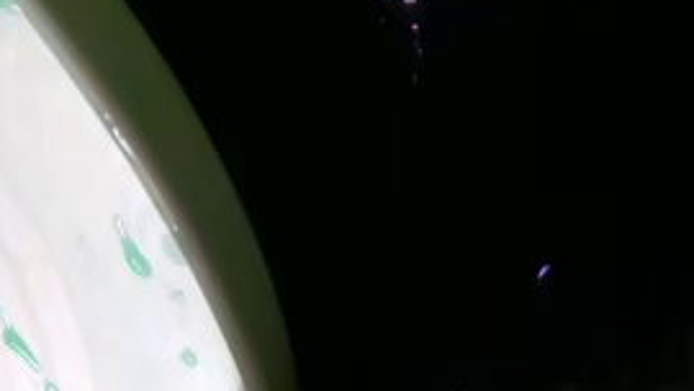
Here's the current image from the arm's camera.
Prompt: Depth reading at point [194, 140]? No need to be exact.
Response: Approximately 4 in.

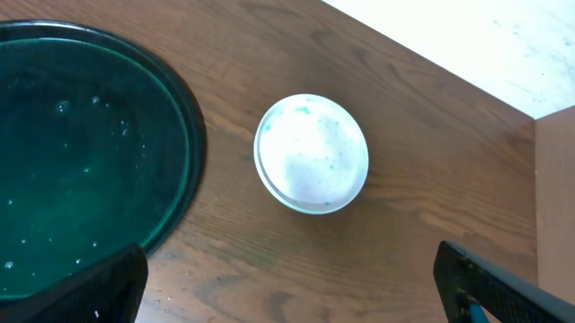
Prompt: Depth reading at the top plate at pixel [313, 153]? No need to be exact.
Response: Approximately 18 in.

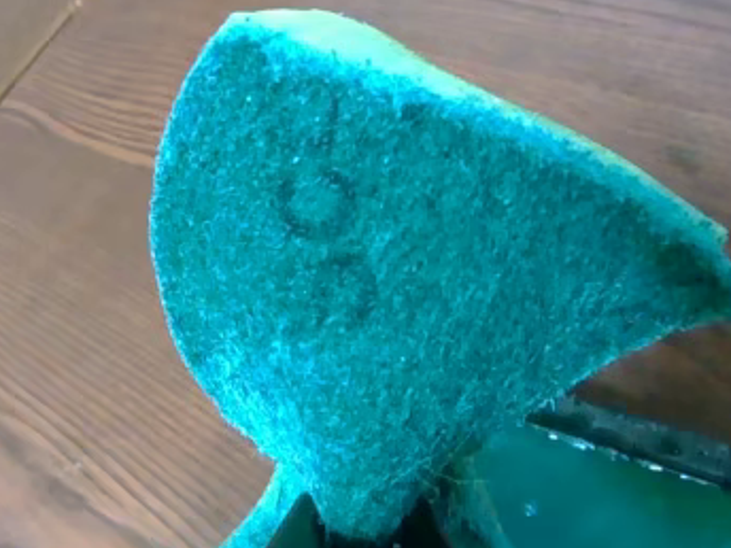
Prompt: Depth reading at point [366, 495]? No need to be exact.
Response: Approximately 3 in.

